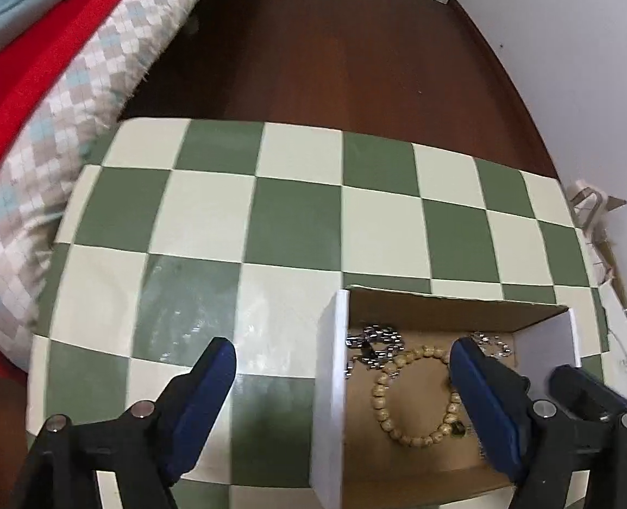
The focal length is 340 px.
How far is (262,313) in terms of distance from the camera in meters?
0.23

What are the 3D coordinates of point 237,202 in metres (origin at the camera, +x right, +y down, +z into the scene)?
(-0.061, -0.041, 0.260)

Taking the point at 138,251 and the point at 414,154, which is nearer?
the point at 138,251

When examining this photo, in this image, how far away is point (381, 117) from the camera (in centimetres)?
96.0

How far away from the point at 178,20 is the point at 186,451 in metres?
0.62

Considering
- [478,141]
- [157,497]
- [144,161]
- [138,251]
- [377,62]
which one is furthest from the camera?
[377,62]

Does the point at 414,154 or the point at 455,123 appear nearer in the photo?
the point at 414,154

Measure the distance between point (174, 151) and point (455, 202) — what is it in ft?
0.87

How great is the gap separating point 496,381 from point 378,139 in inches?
10.94

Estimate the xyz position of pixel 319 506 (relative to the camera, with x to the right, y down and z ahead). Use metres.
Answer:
(0.000, 0.169, 0.177)

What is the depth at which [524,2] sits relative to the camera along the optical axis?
3.007 feet

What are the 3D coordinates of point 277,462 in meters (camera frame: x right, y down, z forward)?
(-0.026, 0.136, 0.187)

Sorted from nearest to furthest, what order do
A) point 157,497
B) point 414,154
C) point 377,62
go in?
point 157,497
point 414,154
point 377,62

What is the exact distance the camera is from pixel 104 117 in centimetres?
31.5

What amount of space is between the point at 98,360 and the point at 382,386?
0.661 ft

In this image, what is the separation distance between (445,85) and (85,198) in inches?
50.77

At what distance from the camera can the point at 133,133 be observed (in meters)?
0.27

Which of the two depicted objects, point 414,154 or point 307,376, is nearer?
point 307,376

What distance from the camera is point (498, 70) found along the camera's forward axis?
3.913 ft

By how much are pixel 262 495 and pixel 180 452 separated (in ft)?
0.51

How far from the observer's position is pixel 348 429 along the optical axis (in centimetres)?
20.2

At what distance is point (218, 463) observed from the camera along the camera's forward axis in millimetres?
181

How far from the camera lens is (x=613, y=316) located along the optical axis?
0.56 metres
